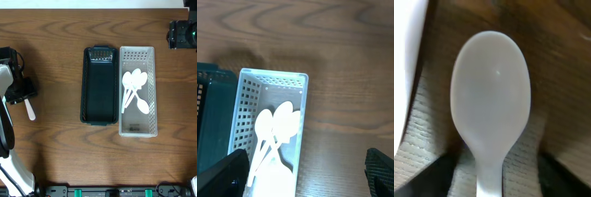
Query: Horizontal alignment with the white basket seen at (242, 104) requires moving which way, left or right?
Options: right | left
Result: left
Query: How much farther forward along the gripper's axis is the white basket seen at (242, 104) than the fingertips?
Options: 5.6 centimetres | 11.2 centimetres | 44.7 centimetres | 22.4 centimetres
Result: 22.4 centimetres
